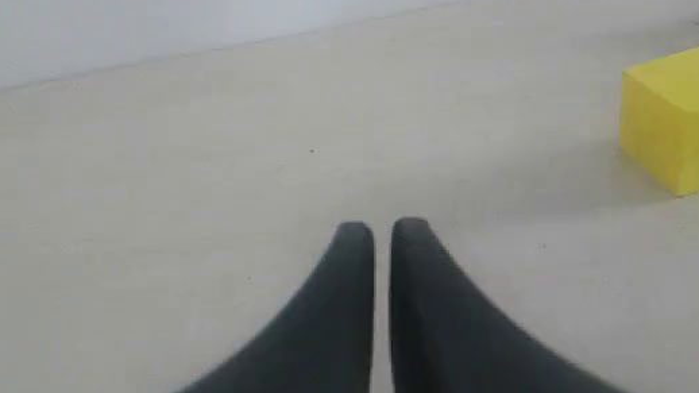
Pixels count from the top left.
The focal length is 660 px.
how far till the fingertips are even with the cube
Use centimeters. Digits only.
Answer:
24.8
Could you tell me how far to the left or right the cube is from the fingers? Use centimeters. Digits only. Positive means right.
Answer:
+17.4
